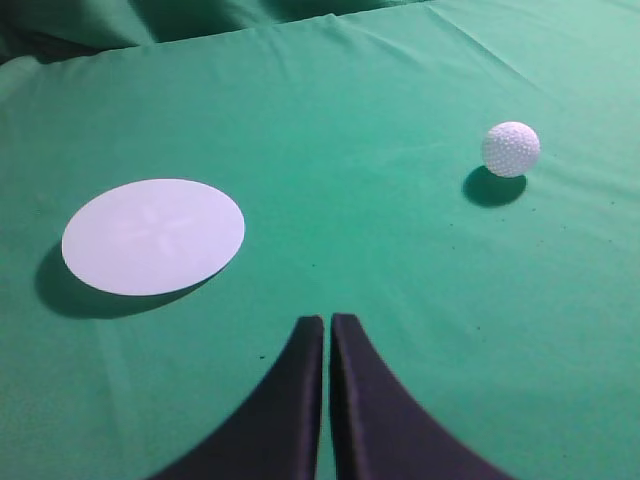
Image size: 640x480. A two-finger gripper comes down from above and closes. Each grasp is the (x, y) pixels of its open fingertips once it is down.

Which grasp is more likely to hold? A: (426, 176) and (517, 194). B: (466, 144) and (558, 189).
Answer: B

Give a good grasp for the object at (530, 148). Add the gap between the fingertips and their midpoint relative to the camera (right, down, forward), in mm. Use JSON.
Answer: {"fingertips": [[463, 170], [549, 162]], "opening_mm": 63, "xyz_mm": [137, -42, 364]}

